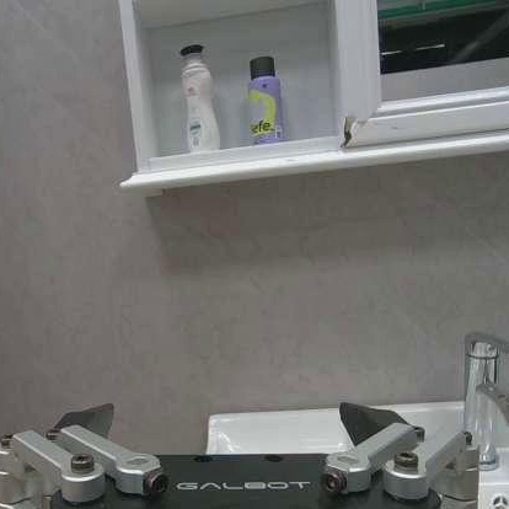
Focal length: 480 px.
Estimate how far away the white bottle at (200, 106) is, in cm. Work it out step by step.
True size ≈ 14.4 cm
Edge pixels: (195, 46), (204, 150)
Apparent size = √((204 − 195)² + (150 − 46)²) = 104 px
Distance from the camera = focal length × true size ÷ apparent size = 480 × 14.4 ÷ 104 = 66.5 cm
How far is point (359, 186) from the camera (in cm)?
72.1
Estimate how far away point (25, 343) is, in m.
0.832
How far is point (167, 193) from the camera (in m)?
0.760
